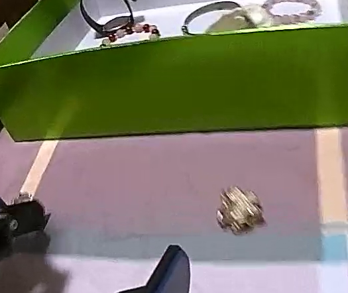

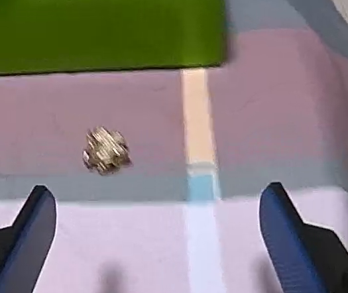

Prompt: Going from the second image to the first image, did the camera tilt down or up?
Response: up

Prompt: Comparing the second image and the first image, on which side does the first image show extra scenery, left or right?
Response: left

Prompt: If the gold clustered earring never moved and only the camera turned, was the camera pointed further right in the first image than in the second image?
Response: no

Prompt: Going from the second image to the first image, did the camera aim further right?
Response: no

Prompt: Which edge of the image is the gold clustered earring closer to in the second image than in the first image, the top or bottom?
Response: top

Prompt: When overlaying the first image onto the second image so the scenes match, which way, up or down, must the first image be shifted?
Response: up

